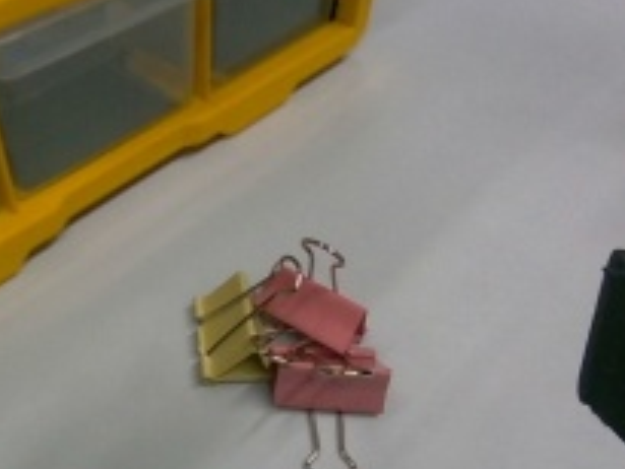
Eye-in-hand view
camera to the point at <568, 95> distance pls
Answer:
It's 43.4 cm away.
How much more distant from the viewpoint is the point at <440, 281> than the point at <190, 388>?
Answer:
Just about 5.8 cm.
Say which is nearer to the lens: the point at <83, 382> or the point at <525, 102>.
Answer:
It looks like the point at <83, 382> is nearer.
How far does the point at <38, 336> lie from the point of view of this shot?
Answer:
Around 25.9 cm.
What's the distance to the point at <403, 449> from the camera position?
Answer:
25.0 cm.
